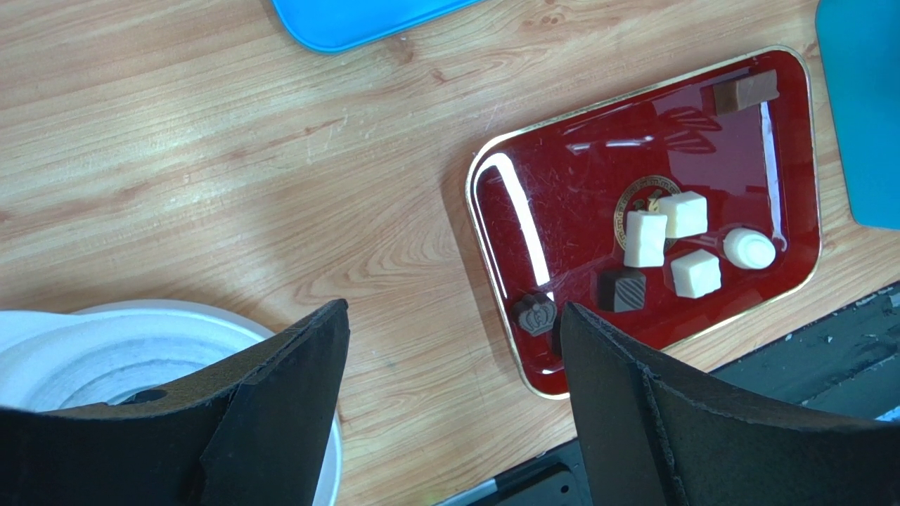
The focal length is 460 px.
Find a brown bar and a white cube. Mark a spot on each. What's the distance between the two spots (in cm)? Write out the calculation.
Brown bar: at (745, 92), depth ≈ 28.1 cm
White cube: at (695, 268), depth ≈ 30.0 cm
Gap across the image ≈ 11.2 cm
Depth gap = 30.0 - 28.1 = 1.9 cm
Total distance = sqrt(gap across the image^2 + depth gap^2) = sqrt(11.2^2 + 1.9^2) = 11.4 cm
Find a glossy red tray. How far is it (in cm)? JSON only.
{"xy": [579, 169], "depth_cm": 28.0}
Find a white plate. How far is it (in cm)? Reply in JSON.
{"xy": [86, 357], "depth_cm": 22.4}
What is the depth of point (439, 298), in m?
0.276
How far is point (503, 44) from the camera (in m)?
0.255
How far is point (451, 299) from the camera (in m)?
0.278
